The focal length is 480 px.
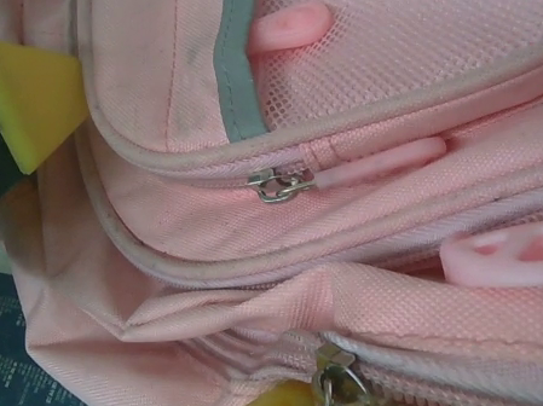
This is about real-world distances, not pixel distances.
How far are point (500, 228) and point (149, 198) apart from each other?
0.300 feet

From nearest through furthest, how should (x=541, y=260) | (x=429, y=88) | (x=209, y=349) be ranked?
1. (x=541, y=260)
2. (x=429, y=88)
3. (x=209, y=349)

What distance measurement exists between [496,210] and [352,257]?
0.03 metres

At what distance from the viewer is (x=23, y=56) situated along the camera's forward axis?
0.13m

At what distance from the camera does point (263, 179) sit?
114mm

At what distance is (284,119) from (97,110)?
5.9cm

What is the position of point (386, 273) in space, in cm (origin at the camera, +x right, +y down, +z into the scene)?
(2.2, 1.3, 8.7)

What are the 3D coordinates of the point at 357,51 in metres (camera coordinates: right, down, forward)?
(0.021, -0.036, 0.116)

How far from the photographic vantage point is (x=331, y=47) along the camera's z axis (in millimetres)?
120

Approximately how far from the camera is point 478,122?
0.10 metres

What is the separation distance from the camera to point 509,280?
75mm

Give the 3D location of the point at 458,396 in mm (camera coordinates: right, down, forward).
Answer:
(31, 33, 75)

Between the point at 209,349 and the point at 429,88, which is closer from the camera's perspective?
the point at 429,88

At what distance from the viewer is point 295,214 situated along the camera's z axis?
11.3cm

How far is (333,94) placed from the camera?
11.1 centimetres

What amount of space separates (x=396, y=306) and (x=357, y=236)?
2.3cm

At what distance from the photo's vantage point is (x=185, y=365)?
124mm

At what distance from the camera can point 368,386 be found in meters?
0.08

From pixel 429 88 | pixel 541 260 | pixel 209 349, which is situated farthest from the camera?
pixel 209 349

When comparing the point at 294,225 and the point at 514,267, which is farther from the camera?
the point at 294,225

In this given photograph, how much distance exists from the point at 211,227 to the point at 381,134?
0.157ft

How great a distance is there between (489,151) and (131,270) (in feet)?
0.33
